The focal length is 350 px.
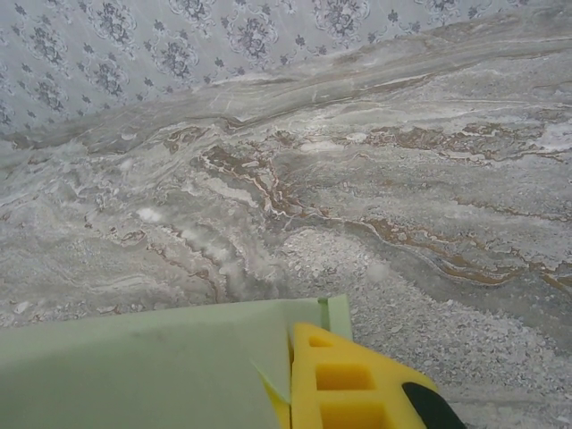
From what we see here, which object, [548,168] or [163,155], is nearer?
[548,168]

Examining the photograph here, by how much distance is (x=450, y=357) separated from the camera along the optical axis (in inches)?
6.07

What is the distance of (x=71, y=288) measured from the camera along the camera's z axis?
0.856 ft

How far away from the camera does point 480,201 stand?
0.21 metres

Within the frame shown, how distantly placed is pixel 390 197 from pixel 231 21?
1.125 feet

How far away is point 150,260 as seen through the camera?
25.7 centimetres

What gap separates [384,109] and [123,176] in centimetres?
26.7

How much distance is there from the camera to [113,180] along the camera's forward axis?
0.36 metres

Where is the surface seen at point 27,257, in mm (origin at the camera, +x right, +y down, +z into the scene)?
(-231, 38, 307)

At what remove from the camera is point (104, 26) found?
460mm

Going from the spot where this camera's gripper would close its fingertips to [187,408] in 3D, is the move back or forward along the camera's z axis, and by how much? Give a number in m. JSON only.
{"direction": "back", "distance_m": 0.034}

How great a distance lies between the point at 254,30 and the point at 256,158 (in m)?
0.23

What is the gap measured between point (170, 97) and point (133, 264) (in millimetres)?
303

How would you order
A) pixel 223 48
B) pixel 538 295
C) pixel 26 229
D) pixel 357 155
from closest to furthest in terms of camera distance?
pixel 538 295 < pixel 357 155 < pixel 26 229 < pixel 223 48

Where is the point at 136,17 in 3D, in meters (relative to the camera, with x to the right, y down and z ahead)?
(-0.196, -0.256, 0.448)

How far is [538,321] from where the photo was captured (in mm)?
154

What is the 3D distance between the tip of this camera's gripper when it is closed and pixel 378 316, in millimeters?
97

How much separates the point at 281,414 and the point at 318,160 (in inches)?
9.25

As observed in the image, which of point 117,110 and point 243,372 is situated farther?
point 117,110

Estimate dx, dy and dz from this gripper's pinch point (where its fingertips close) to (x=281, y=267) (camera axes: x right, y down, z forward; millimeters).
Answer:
(-5, -3, 124)

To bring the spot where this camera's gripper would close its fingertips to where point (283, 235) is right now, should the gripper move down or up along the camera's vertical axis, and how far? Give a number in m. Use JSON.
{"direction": "up", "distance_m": 0.021}

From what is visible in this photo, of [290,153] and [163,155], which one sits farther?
[163,155]

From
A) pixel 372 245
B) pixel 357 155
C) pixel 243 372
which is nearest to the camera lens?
pixel 243 372

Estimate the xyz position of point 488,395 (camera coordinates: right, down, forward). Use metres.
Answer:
(0.082, 0.073, 0.140)

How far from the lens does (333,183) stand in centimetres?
25.9

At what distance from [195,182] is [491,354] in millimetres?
253

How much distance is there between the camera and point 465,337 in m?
0.16
